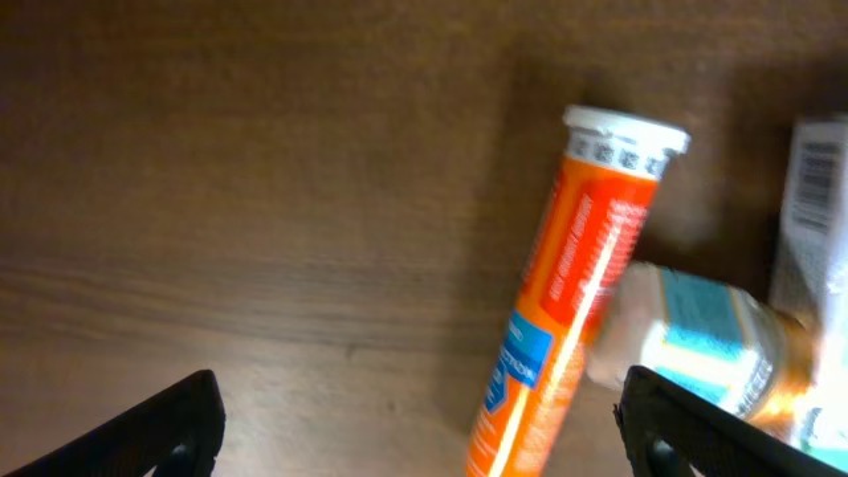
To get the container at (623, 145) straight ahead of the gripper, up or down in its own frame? up
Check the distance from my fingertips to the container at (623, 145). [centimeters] 8.1
